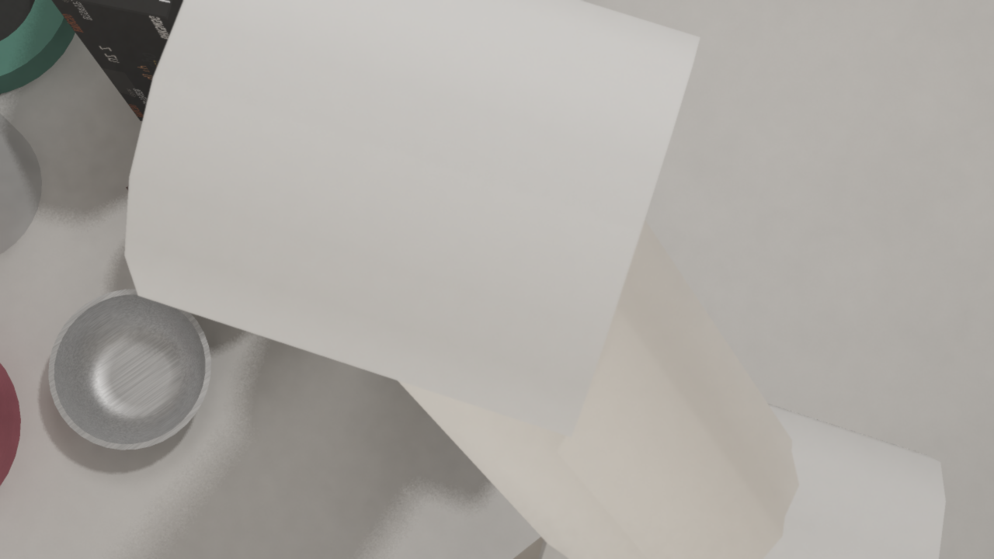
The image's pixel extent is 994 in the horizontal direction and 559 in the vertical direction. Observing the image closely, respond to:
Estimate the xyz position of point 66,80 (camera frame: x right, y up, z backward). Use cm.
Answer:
(-24.7, 11.4, -88.4)

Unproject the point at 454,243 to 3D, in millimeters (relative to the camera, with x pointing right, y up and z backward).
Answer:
(-10, 8, -351)

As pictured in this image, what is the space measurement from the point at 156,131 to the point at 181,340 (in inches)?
19.80

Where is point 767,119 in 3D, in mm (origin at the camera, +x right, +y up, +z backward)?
(155, 92, -880)

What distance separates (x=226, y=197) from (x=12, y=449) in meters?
0.53

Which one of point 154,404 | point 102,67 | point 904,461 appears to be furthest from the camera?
point 154,404

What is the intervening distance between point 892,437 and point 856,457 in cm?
36.0

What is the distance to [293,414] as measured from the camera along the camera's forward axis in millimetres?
845

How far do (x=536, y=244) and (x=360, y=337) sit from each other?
53 millimetres

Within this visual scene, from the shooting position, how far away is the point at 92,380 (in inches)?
33.17

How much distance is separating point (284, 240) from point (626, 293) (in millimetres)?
97

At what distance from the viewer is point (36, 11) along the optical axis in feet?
2.84

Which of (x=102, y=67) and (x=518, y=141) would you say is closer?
(x=518, y=141)

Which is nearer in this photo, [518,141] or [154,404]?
[518,141]

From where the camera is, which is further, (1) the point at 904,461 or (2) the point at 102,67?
(2) the point at 102,67

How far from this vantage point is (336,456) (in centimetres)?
84.1

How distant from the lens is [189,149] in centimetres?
35.5

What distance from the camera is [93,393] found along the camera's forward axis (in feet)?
2.76

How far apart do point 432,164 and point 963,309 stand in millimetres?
581

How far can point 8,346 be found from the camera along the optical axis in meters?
0.85

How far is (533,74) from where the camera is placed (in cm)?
35.5

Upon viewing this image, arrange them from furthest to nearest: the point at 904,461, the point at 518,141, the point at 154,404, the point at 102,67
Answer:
the point at 154,404, the point at 102,67, the point at 904,461, the point at 518,141

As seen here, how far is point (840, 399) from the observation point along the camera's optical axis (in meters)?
0.85
